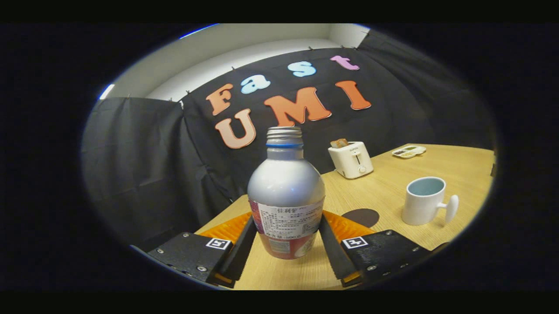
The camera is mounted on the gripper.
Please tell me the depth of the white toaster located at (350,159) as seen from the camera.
That's 46.0 centimeters.

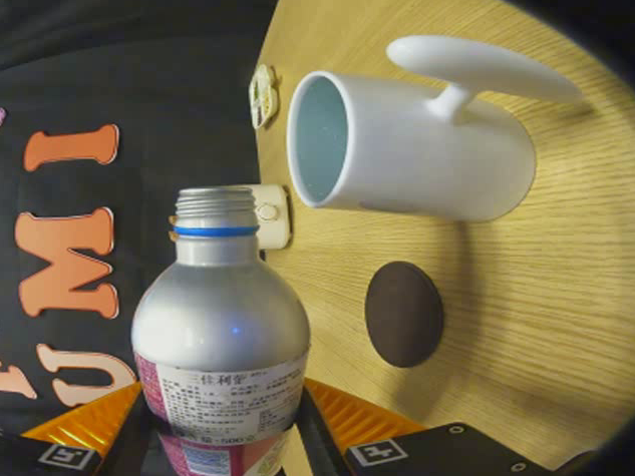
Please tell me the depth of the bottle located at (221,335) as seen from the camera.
That's 8.8 centimeters.

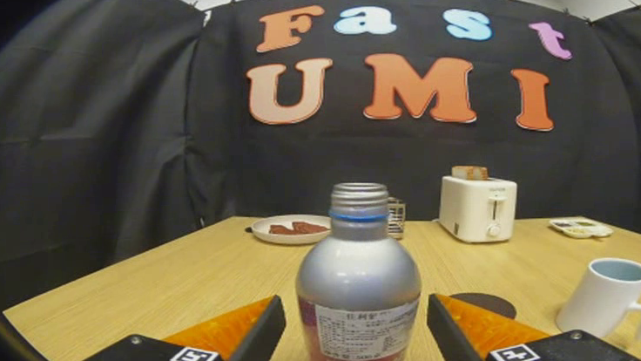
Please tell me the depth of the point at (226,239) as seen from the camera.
That's 58.8 centimeters.

